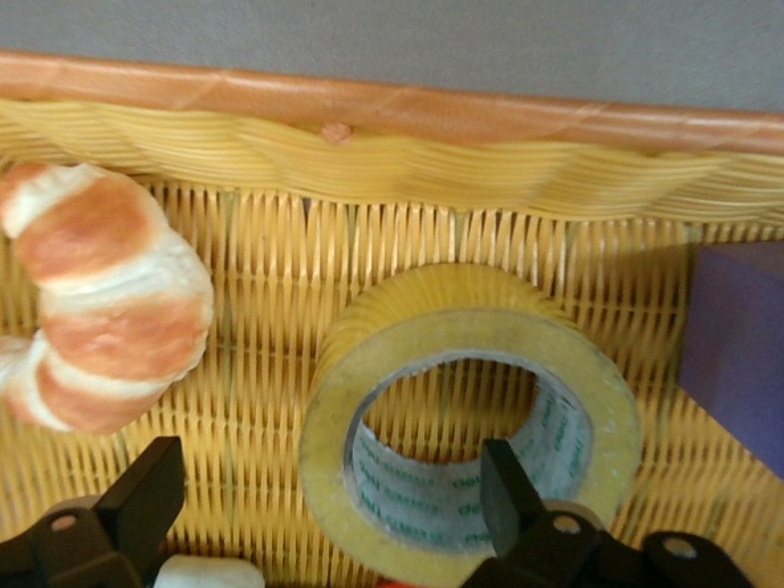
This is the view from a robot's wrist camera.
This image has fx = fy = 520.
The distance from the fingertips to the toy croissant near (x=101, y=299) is 0.089m.
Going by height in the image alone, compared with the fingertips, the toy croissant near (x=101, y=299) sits higher.
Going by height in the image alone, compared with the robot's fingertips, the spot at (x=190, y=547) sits lower.
